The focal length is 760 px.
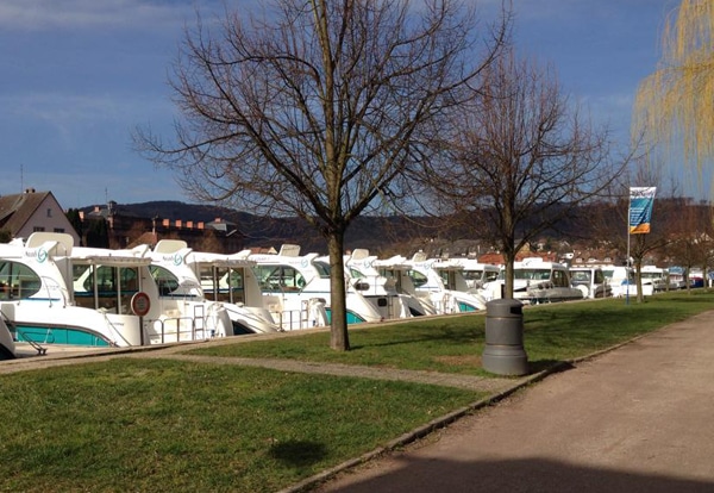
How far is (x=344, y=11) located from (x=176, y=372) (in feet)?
22.3

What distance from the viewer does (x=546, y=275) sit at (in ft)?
142

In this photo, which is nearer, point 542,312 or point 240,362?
point 240,362

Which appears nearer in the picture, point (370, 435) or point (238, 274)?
point (370, 435)

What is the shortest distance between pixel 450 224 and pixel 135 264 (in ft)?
26.0

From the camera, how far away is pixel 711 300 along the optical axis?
3947cm

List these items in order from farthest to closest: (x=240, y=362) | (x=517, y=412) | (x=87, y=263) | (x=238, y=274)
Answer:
(x=238, y=274) → (x=87, y=263) → (x=240, y=362) → (x=517, y=412)

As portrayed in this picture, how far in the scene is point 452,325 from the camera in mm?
21156

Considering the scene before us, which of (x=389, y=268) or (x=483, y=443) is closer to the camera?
(x=483, y=443)

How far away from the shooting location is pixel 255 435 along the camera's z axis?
7488 mm

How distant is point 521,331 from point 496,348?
0.46 metres

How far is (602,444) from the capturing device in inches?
301

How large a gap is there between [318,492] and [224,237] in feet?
220

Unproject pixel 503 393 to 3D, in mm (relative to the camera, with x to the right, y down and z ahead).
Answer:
(1976, 1976, 10219)

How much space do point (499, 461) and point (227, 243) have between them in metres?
69.8

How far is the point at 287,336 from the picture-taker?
1772 centimetres

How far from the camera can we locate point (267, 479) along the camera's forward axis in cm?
622

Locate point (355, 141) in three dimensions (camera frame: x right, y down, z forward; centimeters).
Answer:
(-3, -190, 1368)

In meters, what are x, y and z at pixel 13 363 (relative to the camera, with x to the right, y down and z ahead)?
(-5.54, 1.89, 12.27)

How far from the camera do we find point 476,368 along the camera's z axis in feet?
39.9

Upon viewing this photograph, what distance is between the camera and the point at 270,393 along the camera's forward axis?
9.43 metres

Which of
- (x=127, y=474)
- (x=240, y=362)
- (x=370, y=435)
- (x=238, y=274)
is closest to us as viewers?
(x=127, y=474)

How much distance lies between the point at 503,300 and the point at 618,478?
5080mm
